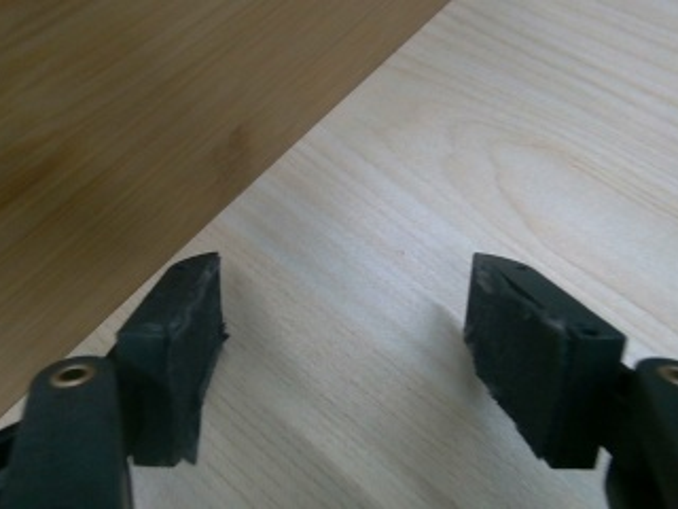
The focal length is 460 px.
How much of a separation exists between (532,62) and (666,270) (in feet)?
0.254

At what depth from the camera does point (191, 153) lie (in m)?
0.102

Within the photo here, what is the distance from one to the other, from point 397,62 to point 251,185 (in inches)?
2.62

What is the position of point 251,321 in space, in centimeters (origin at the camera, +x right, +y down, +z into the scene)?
(-2.2, 1.6, 11.1)

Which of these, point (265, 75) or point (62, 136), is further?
point (265, 75)

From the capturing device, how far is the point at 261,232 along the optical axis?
122mm

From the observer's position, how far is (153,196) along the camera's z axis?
3.94 inches

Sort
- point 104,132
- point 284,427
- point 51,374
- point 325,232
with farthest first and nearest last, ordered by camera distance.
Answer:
1. point 325,232
2. point 284,427
3. point 104,132
4. point 51,374

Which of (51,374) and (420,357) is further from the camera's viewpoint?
(420,357)

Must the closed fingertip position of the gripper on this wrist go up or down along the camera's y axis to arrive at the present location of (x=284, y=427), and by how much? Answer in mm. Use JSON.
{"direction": "down", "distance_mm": 32}

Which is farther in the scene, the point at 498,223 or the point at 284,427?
the point at 498,223

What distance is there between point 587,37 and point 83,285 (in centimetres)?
17.5

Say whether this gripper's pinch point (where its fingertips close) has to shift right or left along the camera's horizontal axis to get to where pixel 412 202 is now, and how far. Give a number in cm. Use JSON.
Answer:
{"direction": "right", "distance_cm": 2.0}

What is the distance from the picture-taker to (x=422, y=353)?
0.111 meters

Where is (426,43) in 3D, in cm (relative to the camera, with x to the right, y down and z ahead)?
(2.9, -7.1, 15.8)

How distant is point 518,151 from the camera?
13.9 cm

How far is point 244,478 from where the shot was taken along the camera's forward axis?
3.79 inches

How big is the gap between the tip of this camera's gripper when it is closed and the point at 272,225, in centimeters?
2.5

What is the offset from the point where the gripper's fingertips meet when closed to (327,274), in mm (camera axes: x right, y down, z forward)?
(-3, -1, 5)

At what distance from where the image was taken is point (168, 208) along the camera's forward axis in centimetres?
10.6

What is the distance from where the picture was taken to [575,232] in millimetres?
128

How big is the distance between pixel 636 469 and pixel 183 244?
0.102 metres

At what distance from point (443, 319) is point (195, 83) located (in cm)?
7.8

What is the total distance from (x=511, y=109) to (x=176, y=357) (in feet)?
0.416

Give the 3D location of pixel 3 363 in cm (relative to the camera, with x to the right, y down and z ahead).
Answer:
(-7.0, 2.3, 9.1)

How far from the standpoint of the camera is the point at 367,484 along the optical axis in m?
0.097

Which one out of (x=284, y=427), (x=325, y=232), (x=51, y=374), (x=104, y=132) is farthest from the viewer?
(x=325, y=232)
